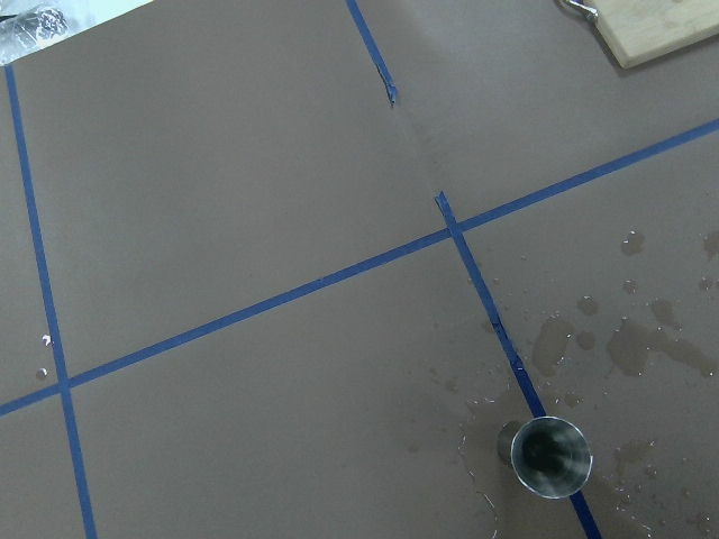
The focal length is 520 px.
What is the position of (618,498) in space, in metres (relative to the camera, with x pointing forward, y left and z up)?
(0.411, -0.204, -0.178)

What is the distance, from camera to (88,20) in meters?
0.742

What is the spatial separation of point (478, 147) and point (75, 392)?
1.483ft

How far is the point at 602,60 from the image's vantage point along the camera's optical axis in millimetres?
510

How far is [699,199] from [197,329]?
47.3 cm

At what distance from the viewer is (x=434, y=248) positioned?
19.10 inches

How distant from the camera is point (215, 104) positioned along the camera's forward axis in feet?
1.840

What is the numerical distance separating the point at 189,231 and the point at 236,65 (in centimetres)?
19.4

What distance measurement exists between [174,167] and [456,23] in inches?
13.04

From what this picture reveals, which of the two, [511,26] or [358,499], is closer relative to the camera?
[358,499]

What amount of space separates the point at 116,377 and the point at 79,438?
0.208ft

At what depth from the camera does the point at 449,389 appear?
451mm

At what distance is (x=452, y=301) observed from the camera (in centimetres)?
47.0

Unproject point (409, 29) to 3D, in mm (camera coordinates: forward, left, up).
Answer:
(551, -52, 256)

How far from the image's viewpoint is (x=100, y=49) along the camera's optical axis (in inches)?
23.69

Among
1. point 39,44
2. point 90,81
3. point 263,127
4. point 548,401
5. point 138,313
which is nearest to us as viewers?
point 548,401

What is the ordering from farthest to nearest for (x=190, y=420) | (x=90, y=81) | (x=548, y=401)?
(x=90, y=81), (x=190, y=420), (x=548, y=401)

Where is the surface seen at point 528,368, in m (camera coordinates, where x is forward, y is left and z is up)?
(0.446, -0.144, -0.082)

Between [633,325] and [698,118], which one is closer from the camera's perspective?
[633,325]

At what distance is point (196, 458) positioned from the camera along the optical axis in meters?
0.466

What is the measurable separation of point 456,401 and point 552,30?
0.380m

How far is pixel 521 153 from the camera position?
0.497 meters

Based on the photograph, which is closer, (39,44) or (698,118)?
(698,118)
